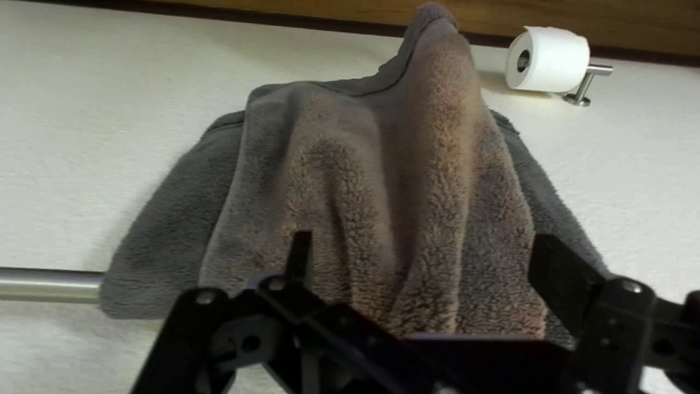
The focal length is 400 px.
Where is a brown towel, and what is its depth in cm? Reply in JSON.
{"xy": [350, 181], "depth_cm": 24.9}
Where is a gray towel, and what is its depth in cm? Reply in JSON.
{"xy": [169, 235], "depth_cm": 25.5}
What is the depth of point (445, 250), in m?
0.209
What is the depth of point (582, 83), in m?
0.872
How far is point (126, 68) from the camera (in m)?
0.743
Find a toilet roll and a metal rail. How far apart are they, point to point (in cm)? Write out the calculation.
Toilet roll: at (553, 59), depth: about 79.8 cm
Metal rail: at (49, 285), depth: about 24.3 cm
Gap in the image plane: about 67.0 cm
Depth gap = 79.8 - 24.3 = 55.5 cm
Distance = sqrt(gap in the image plane^2 + depth gap^2) = sqrt(67.0^2 + 55.5^2) = 87.0 cm
